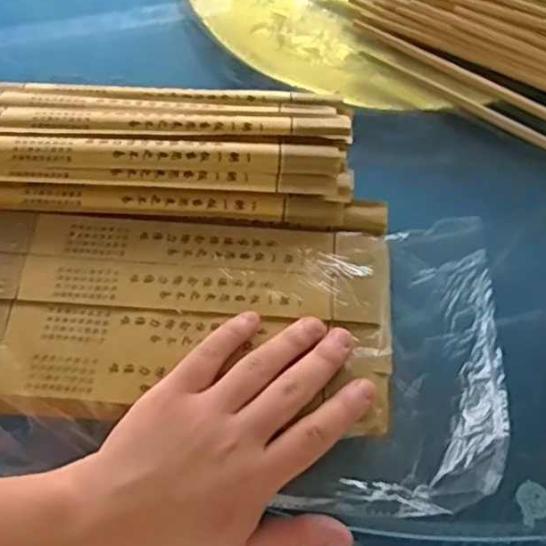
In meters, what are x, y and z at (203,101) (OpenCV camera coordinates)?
(-0.048, -0.118, 0.464)

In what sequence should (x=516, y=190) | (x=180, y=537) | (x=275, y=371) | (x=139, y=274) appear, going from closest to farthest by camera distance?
(x=180, y=537) → (x=275, y=371) → (x=139, y=274) → (x=516, y=190)

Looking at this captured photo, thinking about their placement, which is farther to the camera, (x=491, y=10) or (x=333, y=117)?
(x=491, y=10)

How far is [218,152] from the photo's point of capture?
16.70 inches

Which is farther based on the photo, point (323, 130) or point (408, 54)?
point (408, 54)

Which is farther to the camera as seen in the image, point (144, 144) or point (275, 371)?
point (144, 144)

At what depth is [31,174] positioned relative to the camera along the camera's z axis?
42.0 centimetres

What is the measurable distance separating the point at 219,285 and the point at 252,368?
6.4 centimetres

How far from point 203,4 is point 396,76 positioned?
6.79 inches

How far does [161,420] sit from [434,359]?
0.541 feet

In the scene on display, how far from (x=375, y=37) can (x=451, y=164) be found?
12.4cm

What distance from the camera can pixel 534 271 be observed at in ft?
1.581

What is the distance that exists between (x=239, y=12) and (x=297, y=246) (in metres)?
0.245

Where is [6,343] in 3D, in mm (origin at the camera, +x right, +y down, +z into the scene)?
(-156, 41, 387)

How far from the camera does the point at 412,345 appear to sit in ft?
1.371

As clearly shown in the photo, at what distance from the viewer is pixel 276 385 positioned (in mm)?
369

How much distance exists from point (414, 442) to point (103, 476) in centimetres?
17.1

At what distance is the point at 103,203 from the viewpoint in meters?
0.432

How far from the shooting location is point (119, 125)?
43.2cm

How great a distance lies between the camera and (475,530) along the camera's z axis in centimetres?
36.9

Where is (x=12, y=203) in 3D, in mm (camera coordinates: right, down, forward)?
(-168, -45, 428)

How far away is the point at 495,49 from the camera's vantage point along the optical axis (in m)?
0.533

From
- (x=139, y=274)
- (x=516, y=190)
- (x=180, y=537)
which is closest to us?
(x=180, y=537)
